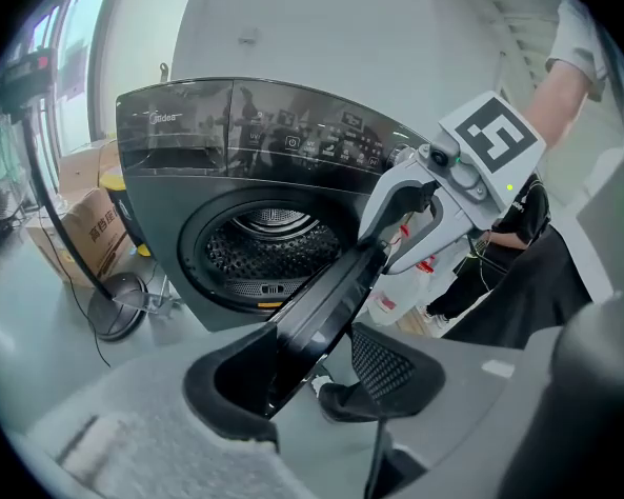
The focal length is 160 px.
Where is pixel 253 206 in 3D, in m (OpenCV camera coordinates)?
(-0.101, -0.073, 0.259)

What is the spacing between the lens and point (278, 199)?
253 mm

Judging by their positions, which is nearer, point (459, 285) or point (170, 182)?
point (170, 182)

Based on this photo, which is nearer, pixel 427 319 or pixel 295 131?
pixel 295 131

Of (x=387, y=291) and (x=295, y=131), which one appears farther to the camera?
(x=387, y=291)

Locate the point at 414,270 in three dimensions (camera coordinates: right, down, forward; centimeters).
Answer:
(51.7, 10.5, 72.4)

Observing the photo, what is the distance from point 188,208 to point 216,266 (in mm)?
231

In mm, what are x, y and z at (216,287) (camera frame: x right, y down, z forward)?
(-281, 114, 422)

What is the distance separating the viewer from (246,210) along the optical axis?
263mm

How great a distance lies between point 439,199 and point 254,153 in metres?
0.229

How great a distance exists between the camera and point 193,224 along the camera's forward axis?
9.98 inches

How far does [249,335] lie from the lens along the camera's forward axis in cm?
7.1

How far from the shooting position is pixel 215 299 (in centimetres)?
43.8

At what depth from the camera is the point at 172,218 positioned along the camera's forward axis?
0.229m

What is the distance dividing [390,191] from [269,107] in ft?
0.585

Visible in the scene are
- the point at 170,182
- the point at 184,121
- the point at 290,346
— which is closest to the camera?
the point at 290,346

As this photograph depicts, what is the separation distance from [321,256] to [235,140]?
383mm

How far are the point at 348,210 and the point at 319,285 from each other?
0.214m

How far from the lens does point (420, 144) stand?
22.5 centimetres

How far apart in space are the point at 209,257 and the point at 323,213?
31.9 cm

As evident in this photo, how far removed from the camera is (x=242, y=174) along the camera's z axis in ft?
0.682

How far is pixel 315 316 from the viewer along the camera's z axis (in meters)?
0.104

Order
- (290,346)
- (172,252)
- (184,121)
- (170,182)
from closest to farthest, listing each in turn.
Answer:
(290,346) → (184,121) → (170,182) → (172,252)
